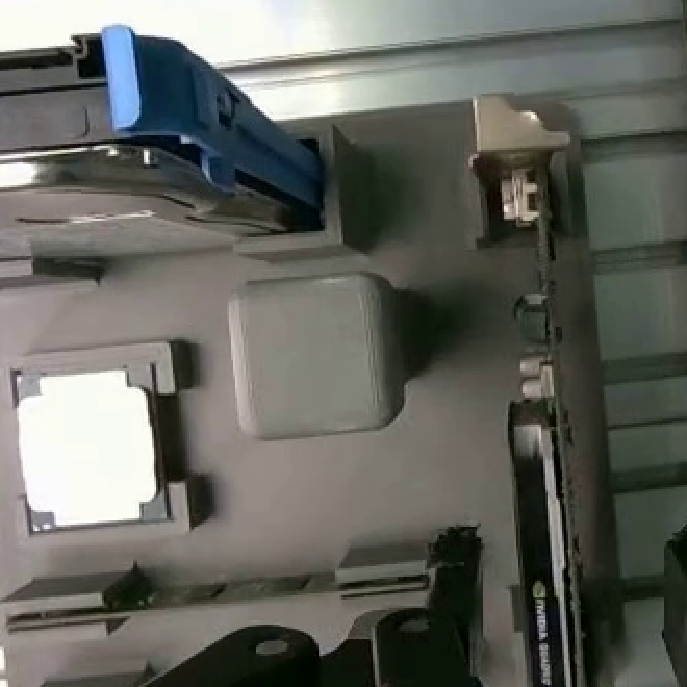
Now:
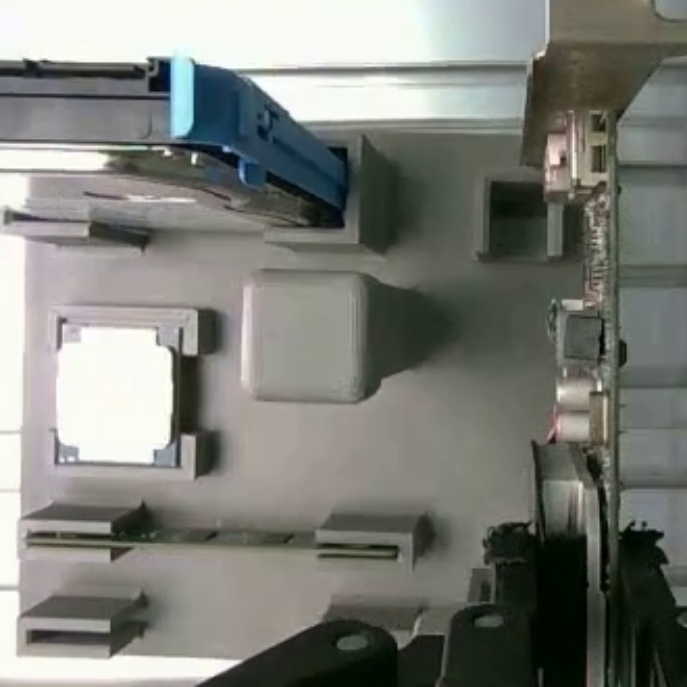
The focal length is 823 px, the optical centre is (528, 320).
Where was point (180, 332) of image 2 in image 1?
[152, 368]
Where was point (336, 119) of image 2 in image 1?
[295, 118]
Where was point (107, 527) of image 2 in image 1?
[97, 598]
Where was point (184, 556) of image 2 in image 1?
[190, 618]
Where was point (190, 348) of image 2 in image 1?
[166, 386]
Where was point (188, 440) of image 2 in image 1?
[177, 488]
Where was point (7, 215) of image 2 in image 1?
out of view
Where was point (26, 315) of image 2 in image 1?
out of view
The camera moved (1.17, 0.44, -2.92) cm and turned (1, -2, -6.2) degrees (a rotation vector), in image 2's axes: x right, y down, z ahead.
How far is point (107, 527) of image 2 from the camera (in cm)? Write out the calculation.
In image 1: (97, 598)
Lens distortion: small
With the camera's turn undone = (97, 598) rotated by (-1, 2, 6.2) degrees = (103, 563)
Parallax in y = 563 - 527 = 36 px
Pixels from centre = 563 - 320 = 243 px
Depth = (focal length × move down - pixels from centre × move ahead) / parallax = (823 × 0.44 - 243 × (-2.92)) / 36 = (362.12 - (-709.56)) / 36 = 1071.68 / 36 = 29.8 cm
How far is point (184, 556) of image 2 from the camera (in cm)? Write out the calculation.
In image 1: (190, 618)
Lens distortion: small
With the camera's turn undone = (190, 618) rotated by (-1, 2, 6.2) degrees = (191, 593)
Parallax in y = 593 - 556 = 37 px
Pixels from centre = 593 - 320 = 273 px
Depth = (focal length × move down - pixels from centre × move ahead) / parallax = (823 × 0.44 - 273 × (-2.92)) / 37 = (362.12 - (-797.16)) / 37 = 1159.28 / 37 = 31.3 cm
